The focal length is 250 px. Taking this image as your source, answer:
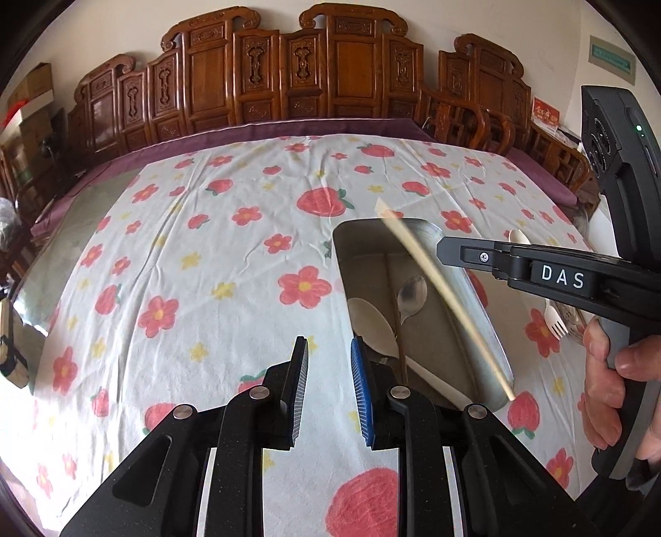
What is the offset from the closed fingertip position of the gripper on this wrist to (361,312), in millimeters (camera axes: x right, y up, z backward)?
(28, 7, -91)

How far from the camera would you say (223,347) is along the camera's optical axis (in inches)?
8.74

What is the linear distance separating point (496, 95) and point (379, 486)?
1721 millimetres

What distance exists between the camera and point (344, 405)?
19.4cm

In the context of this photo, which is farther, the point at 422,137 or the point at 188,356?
the point at 422,137

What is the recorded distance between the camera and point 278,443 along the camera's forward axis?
6.6cm

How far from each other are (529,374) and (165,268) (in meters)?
0.457

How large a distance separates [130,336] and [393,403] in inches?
11.26

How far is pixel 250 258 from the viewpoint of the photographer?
0.962 ft

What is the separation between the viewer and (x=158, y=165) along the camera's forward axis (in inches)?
19.22

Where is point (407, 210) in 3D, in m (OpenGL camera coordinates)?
(0.118, 0.107, -0.365)

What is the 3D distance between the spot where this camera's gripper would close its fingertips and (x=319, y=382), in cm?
9.3

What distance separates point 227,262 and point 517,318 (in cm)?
36.3

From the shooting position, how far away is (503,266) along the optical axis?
10.6 centimetres

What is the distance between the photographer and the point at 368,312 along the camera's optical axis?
0.225m

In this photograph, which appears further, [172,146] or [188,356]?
[172,146]

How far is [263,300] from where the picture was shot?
257 mm

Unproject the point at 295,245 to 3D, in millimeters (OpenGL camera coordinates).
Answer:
(-42, 44, -309)

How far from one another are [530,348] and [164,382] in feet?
1.298

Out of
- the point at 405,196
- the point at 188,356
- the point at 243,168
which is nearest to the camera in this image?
the point at 188,356

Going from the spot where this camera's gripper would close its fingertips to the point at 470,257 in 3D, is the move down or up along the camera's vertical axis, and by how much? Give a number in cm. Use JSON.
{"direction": "up", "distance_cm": 4.9}

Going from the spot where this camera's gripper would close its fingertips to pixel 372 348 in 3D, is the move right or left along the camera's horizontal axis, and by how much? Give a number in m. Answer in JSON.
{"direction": "right", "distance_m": 0.037}

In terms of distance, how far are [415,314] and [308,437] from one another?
15.7 cm

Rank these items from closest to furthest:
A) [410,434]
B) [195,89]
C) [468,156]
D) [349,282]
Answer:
[410,434] → [349,282] → [468,156] → [195,89]

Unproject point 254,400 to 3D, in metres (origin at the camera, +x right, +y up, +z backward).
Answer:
(-0.024, -0.038, -0.073)

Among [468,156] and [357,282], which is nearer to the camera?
[357,282]

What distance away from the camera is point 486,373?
192 mm
